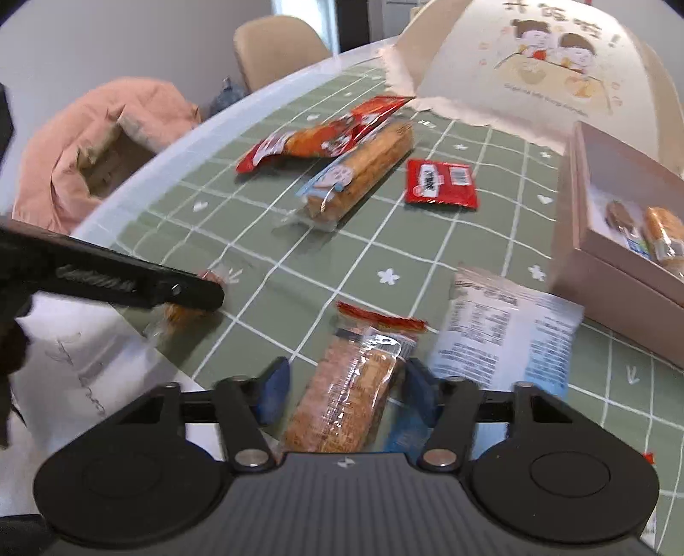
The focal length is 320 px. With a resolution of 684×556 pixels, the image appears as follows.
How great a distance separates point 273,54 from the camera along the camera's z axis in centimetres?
81.3

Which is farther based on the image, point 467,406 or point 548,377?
point 548,377

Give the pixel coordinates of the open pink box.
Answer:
(620, 240)

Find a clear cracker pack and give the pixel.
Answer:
(351, 385)

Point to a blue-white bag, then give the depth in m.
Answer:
(505, 338), 0.161 m

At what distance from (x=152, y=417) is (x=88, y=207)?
1.798ft

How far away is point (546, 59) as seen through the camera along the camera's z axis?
0.28 meters

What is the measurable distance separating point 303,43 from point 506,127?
36.62 inches

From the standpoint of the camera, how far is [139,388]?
174 mm

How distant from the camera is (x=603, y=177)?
24.7cm

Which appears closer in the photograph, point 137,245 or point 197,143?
point 137,245

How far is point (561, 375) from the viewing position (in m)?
0.14

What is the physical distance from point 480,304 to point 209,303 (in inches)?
6.24

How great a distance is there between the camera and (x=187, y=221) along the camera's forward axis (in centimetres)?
26.7

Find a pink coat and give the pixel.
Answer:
(107, 141)

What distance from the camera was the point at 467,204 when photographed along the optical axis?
0.24 meters

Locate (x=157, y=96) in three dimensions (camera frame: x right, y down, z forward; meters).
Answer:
(-0.418, -0.424, 0.518)

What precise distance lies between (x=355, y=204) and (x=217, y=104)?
1951 mm

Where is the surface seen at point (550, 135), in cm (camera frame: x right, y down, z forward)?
(26.1, -19.7, 31.3)

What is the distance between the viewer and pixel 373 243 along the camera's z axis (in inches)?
9.18

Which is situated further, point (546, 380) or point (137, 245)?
point (137, 245)
